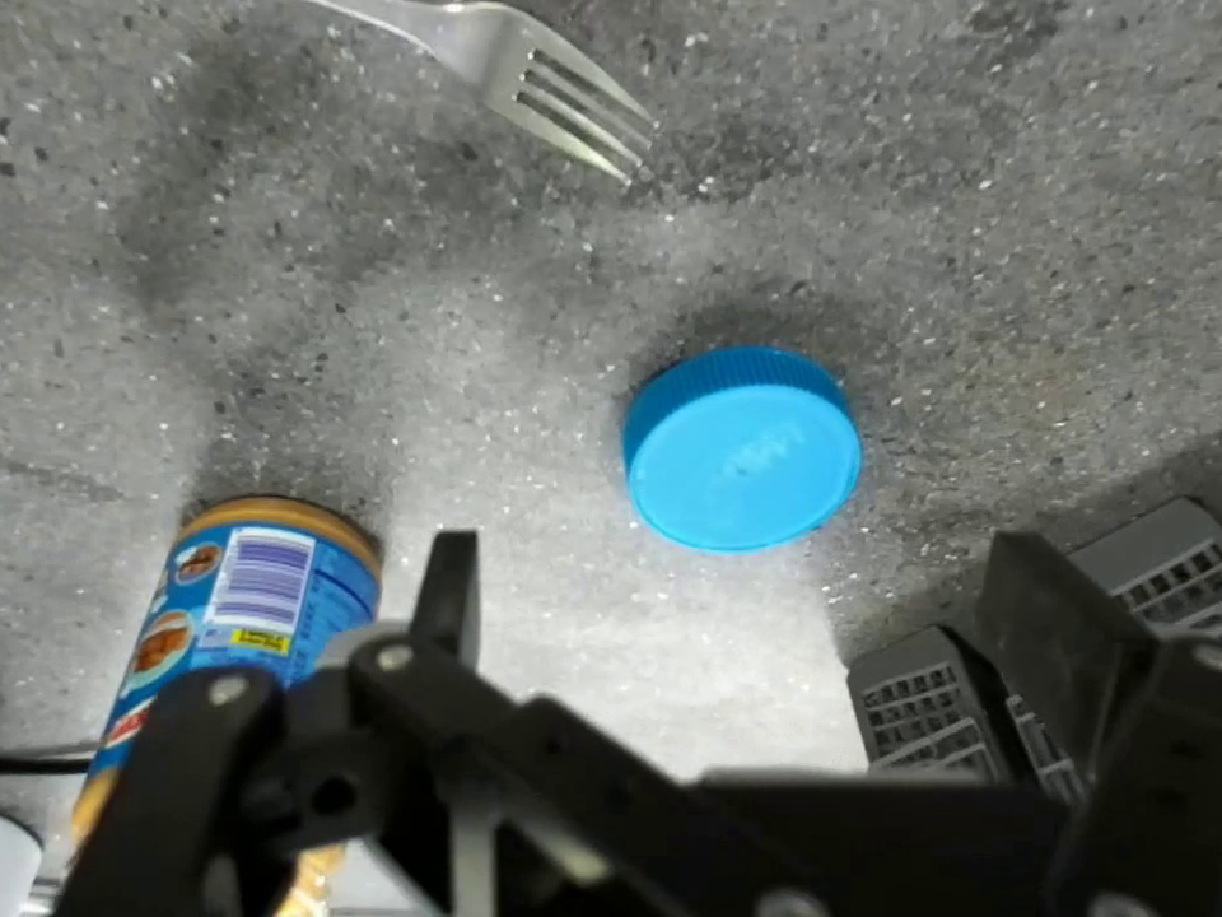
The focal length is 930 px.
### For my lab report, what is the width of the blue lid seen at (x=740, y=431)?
67 millimetres

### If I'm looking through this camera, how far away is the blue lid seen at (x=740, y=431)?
270 millimetres

